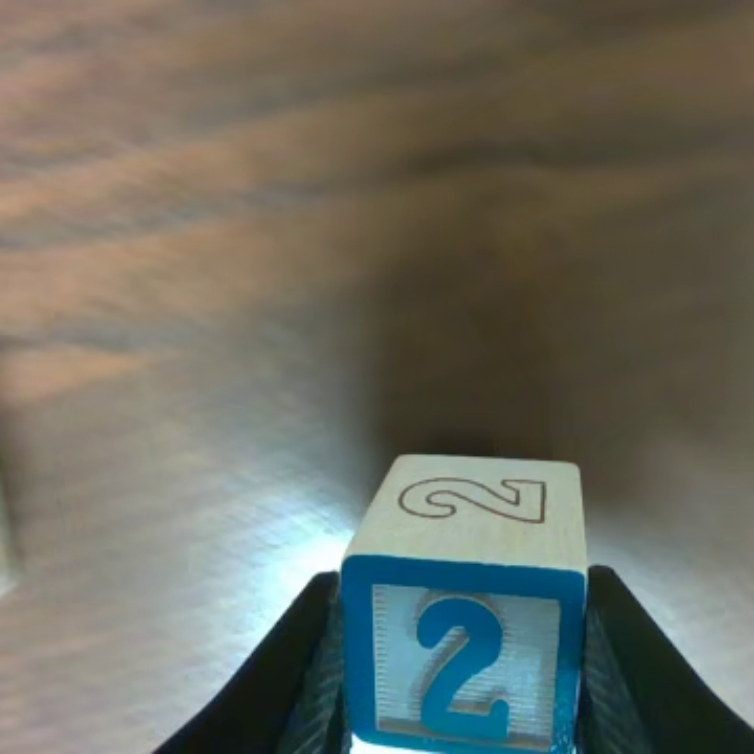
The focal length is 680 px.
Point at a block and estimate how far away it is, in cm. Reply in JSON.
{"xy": [463, 572], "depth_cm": 7.9}
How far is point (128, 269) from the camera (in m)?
0.118
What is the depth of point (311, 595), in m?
0.085
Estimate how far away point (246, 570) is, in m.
0.122
